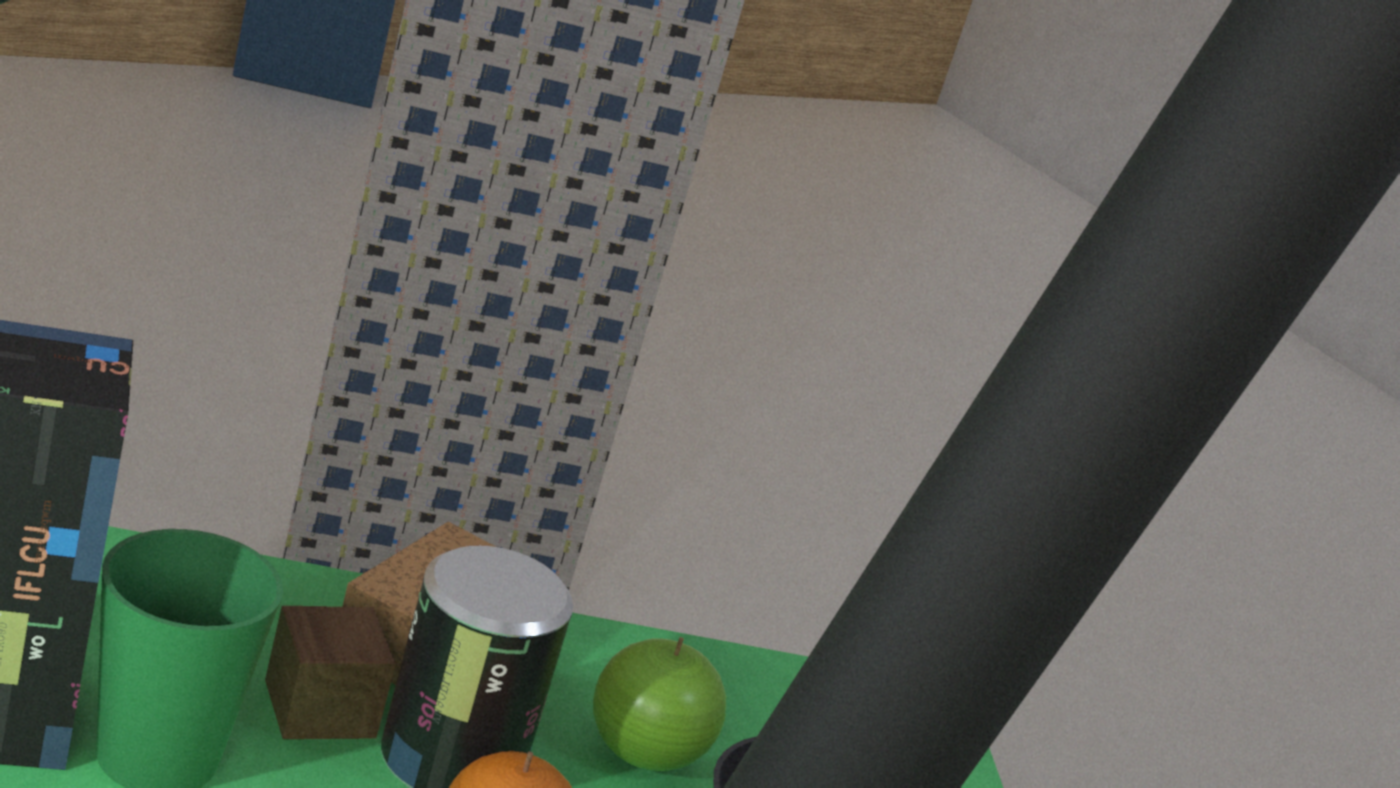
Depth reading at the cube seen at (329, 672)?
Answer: 99.2 cm
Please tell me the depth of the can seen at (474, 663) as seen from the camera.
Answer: 95.4 cm
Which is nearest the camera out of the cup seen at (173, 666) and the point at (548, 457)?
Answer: the cup seen at (173, 666)
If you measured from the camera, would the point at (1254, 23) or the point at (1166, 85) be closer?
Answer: the point at (1254, 23)
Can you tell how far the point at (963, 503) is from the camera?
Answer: 59.4 cm
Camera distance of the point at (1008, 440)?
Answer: 58.4 cm
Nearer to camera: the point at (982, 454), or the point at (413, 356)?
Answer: the point at (982, 454)
